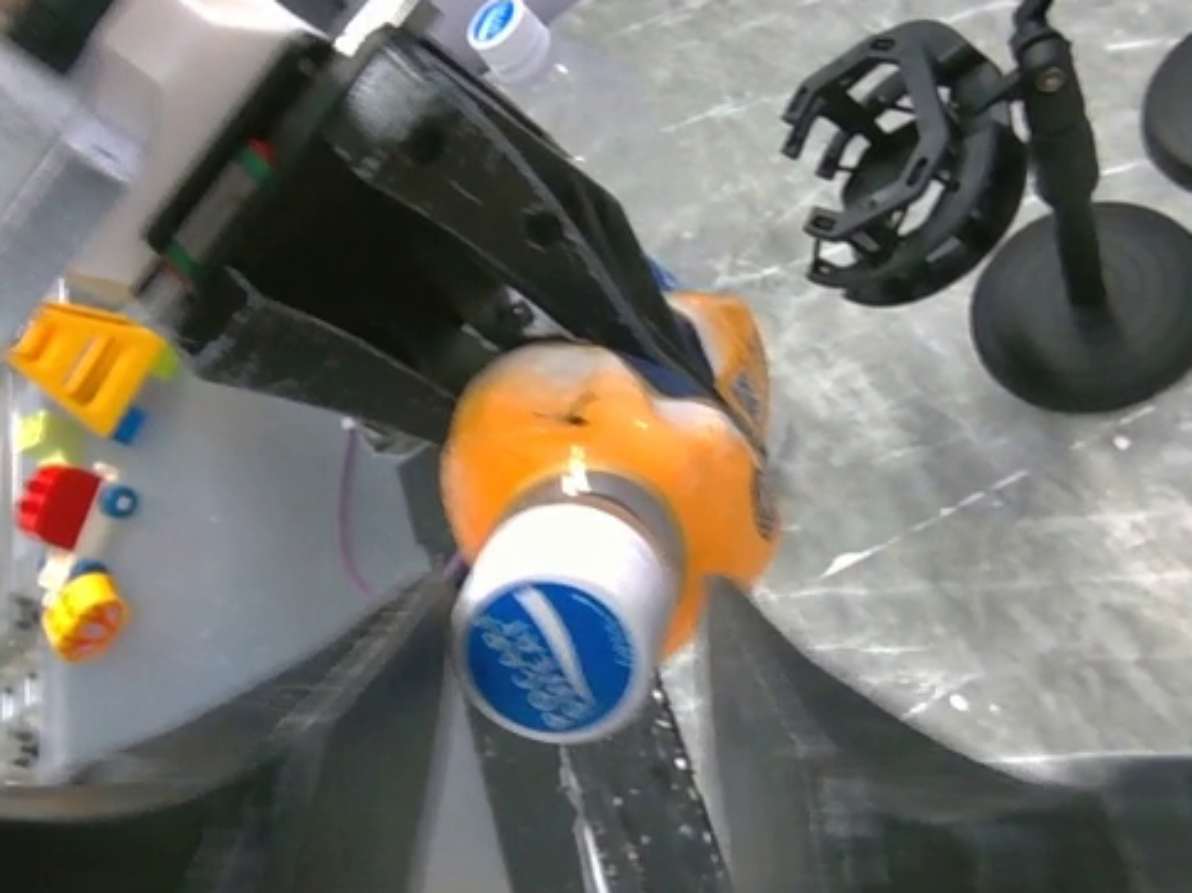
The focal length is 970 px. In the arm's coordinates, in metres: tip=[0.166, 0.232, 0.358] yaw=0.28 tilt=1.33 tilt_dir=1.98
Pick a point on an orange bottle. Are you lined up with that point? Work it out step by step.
Orange bottle: pixel (630, 440)
Going straight down, the gripper lands at: (575, 591)
Error right in the picture ~ 0.007 m
Error up in the picture ~ 0.026 m
Picture right, in the arm's axes = (cos(yaw), sin(yaw)) = (cos(0.28), sin(0.28)) = (0.961, 0.276)
Picture up, in the arm's axes = (-sin(yaw), cos(yaw)) = (-0.276, 0.961)
Move = error right * picture right + error up * picture up = 0.007 * (0.961, 0.276) + 0.026 * (-0.276, 0.961) = (0.000, 0.027) m
Goal = tip + move = (0.166, 0.232) + (0.000, 0.027) = (0.166, 0.259) m
Length of the move = sqrt(0.000**2 + 0.027**2) = 0.027 m
Lined up (within 0.02 m)? 0.027 >= 0.02, so no
